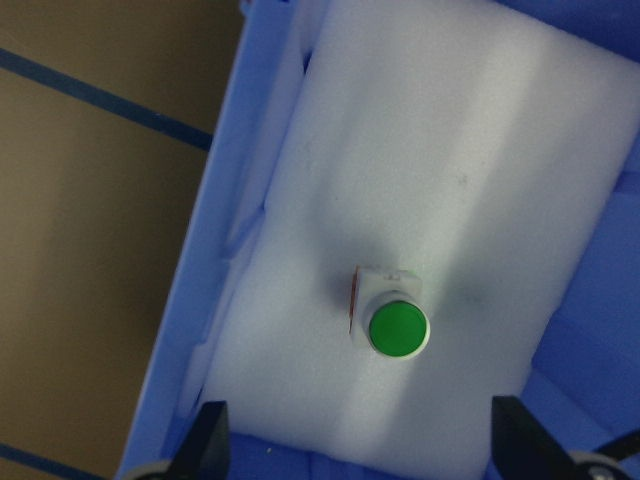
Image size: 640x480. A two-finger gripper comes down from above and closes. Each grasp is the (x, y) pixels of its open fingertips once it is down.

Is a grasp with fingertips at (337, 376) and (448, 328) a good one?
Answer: No

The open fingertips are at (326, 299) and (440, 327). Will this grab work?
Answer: Yes

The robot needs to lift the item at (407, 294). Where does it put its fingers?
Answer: [[334, 303], [436, 314]]

